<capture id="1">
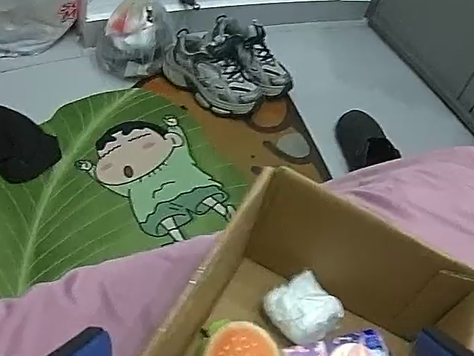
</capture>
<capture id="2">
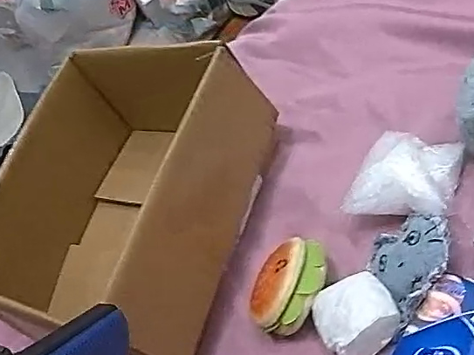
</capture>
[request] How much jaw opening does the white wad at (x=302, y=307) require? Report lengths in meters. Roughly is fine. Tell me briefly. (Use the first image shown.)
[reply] Close to 0.04 m.
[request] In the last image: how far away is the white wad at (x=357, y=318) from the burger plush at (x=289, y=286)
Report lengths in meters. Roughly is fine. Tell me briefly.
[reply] About 0.05 m.
